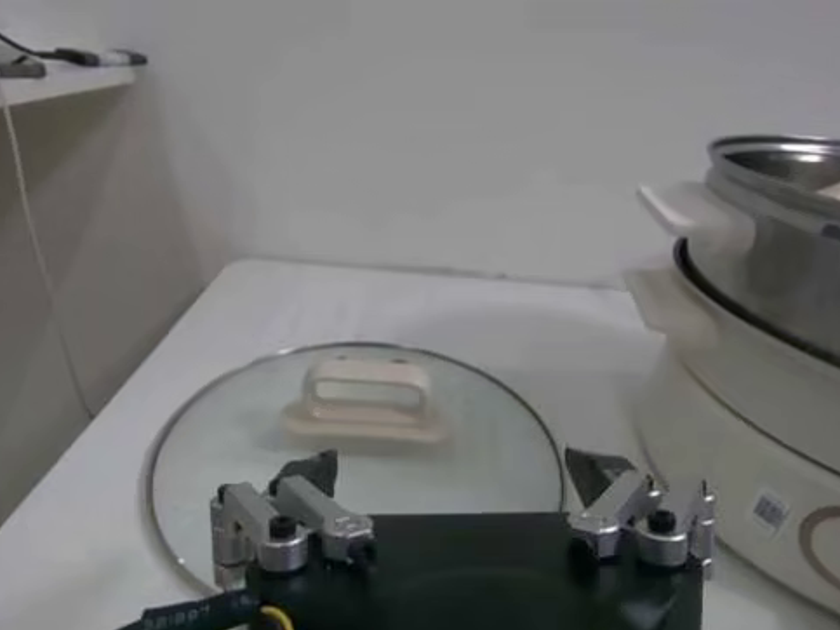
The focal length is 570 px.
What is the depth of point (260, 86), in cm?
61.9
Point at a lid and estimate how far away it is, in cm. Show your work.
Pixel: (444, 442)
Endpoints: (147, 494), (528, 406)
Span in the image = √((528 - 147)² + (494 - 406)²) = 391 px
True span ≈ 28.3 cm
Distance from the camera = focal length × true span / span in the image = 570 × 28.3 / 391 = 41.3 cm
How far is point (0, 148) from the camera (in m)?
0.650
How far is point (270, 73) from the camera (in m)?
0.613
